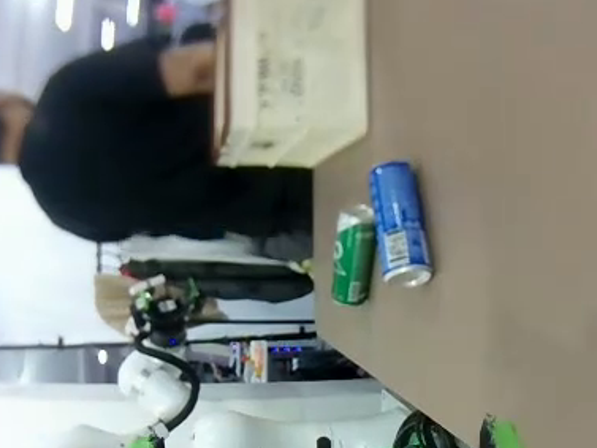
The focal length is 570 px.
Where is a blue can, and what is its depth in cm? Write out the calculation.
Position in the image: (403, 246)
Opposite edges: (389, 162), (409, 285)
Size in the image = sqrt((409 - 389)^2 + (285 - 162)^2) = 125 px
Real size: about 13.6 cm
Depth = focal length * real size / size in the image = 570 * 13.6 / 125 = 62.0 cm
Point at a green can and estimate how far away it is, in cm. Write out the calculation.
Position in the image: (357, 235)
Opposite edges: (351, 305), (356, 207)
Size in the image = sqrt((356 - 351)^2 + (305 - 207)^2) = 98 px
Real size: about 14.1 cm
Depth = focal length * real size / size in the image = 570 * 14.1 / 98 = 82.0 cm
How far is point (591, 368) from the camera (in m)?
0.336
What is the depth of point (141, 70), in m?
1.144
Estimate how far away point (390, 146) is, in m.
0.723
